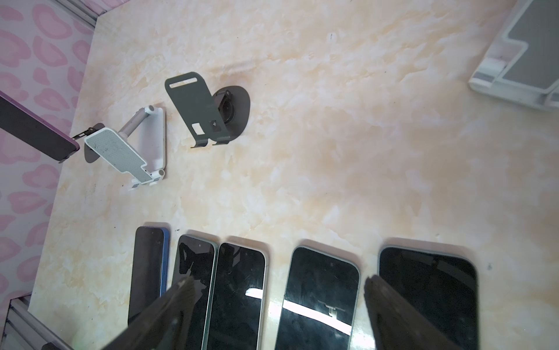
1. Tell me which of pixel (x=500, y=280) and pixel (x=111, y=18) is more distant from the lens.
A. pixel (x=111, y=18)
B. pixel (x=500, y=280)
A
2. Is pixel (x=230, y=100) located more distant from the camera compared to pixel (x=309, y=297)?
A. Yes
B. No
A
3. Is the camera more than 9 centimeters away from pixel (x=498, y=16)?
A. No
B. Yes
B
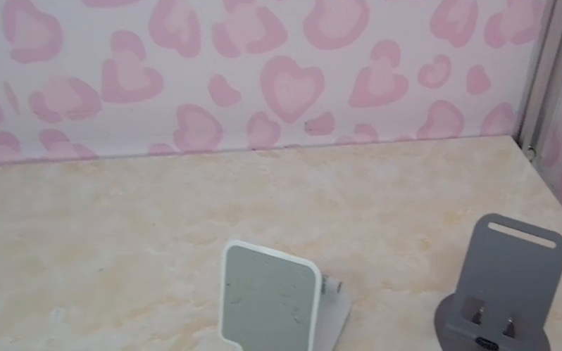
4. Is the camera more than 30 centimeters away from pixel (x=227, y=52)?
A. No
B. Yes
B
